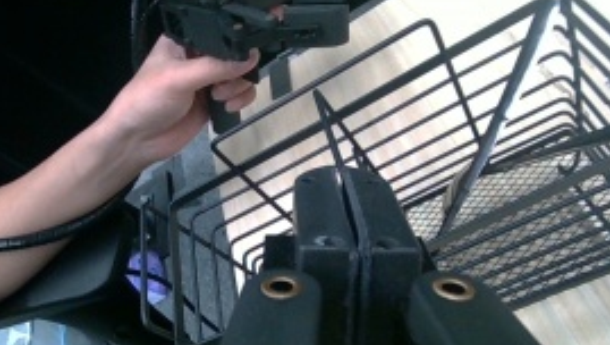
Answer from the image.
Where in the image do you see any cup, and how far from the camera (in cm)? The camera can't see the cup from here.
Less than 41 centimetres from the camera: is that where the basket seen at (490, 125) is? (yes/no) yes
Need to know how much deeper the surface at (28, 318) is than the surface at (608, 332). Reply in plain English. The surface at (28, 318) sits 18.9 centimetres further back.
